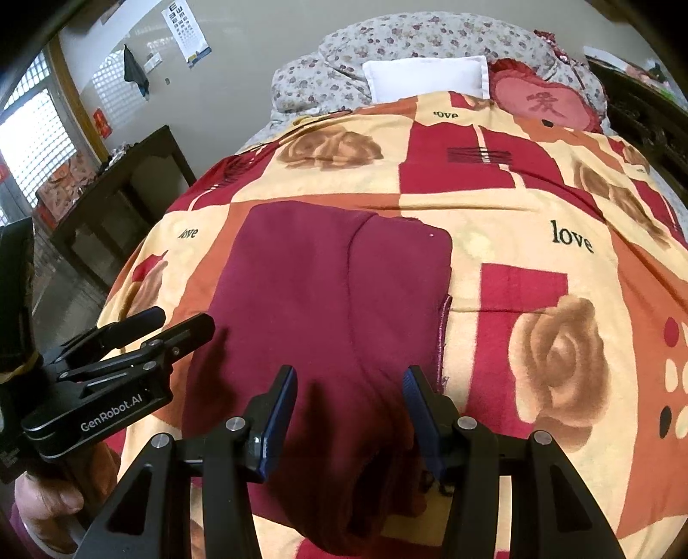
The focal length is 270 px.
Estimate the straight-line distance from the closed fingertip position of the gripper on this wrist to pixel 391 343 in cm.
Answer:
3.0

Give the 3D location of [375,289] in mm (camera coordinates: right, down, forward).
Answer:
(17, -9, 157)

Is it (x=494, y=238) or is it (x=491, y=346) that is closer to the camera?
(x=491, y=346)

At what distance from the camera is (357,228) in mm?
186

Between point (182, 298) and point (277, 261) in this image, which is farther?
point (182, 298)

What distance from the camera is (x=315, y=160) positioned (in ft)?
1.254

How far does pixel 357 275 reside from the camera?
16.5cm

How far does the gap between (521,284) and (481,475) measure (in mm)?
192

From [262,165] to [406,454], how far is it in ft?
1.646

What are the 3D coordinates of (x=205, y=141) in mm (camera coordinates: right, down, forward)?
(-889, -1039, 1274)

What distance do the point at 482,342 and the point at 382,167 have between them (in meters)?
0.237

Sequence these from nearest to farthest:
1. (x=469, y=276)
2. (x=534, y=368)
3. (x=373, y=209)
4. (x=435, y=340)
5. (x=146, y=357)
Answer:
1. (x=146, y=357)
2. (x=435, y=340)
3. (x=534, y=368)
4. (x=469, y=276)
5. (x=373, y=209)

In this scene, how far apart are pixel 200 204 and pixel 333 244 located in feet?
1.211

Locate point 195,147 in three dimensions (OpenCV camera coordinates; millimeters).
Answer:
(-987, -1037, 1312)

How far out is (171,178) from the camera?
1.483m

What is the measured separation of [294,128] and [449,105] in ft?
1.181

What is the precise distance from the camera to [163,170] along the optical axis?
1.415m

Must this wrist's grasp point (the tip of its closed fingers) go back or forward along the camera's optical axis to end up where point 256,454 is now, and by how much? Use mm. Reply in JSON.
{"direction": "back", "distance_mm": 66}

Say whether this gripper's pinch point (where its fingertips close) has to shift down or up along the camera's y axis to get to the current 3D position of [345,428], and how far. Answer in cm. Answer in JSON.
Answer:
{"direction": "down", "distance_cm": 2.6}

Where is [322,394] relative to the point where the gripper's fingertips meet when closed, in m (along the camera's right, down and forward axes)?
(-0.014, 0.012, 0.009)

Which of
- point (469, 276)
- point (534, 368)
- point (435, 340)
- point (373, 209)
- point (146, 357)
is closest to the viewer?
point (146, 357)

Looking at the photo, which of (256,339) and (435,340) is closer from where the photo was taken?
(435,340)

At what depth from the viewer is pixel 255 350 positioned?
0.531 feet

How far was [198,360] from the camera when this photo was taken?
6.60 inches

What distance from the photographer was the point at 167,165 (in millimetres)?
1386

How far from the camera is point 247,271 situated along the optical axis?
199 mm

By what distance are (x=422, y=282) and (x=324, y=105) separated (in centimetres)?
92.7
